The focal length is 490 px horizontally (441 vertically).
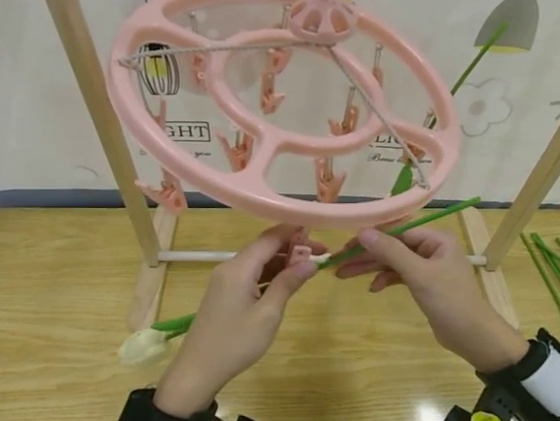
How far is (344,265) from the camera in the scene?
390 mm

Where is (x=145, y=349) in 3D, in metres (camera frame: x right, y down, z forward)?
(-0.109, 0.127, 0.413)

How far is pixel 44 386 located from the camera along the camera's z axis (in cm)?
53.0

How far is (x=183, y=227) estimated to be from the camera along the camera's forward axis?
2.270 feet

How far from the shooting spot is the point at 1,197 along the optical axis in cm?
68.6

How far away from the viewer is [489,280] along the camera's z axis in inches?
23.66

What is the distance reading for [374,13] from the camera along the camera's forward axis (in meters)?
0.506

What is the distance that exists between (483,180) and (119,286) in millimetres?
502

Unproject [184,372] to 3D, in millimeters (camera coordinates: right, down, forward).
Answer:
(-61, 116, 323)

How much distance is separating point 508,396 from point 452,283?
0.295 feet

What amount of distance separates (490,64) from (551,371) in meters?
0.398

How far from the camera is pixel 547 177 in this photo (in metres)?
0.474

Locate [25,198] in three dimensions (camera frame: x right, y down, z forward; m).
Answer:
(-0.338, -0.018, 0.694)

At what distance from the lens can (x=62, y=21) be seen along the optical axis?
14.41 inches

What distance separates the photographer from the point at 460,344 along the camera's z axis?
328 millimetres
